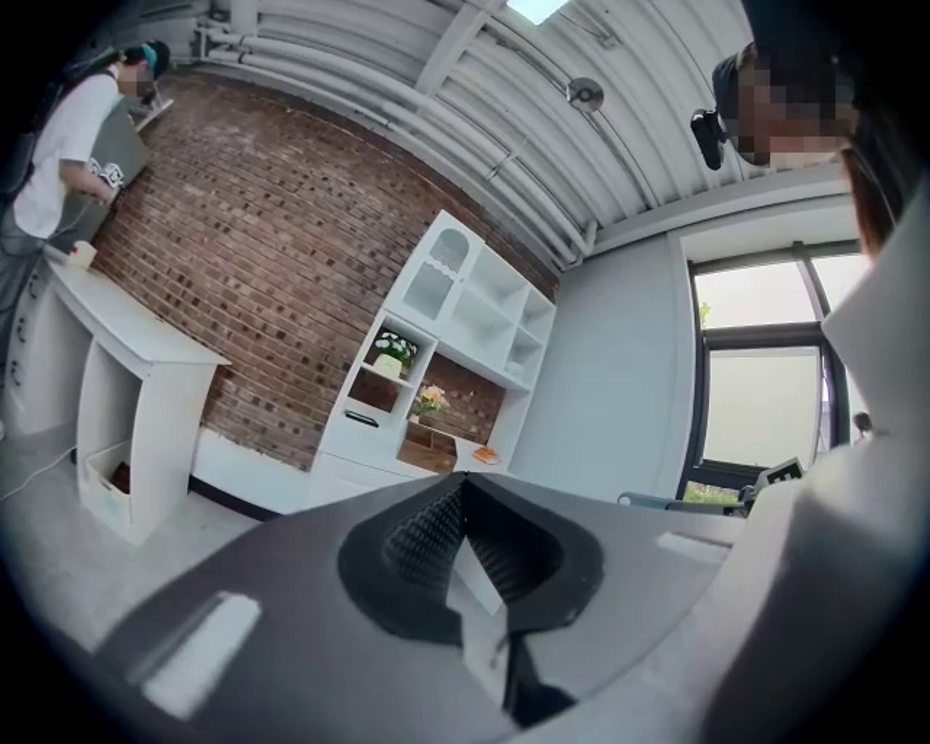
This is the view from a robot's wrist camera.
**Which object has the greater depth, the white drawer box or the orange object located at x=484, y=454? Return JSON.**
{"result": "orange object"}

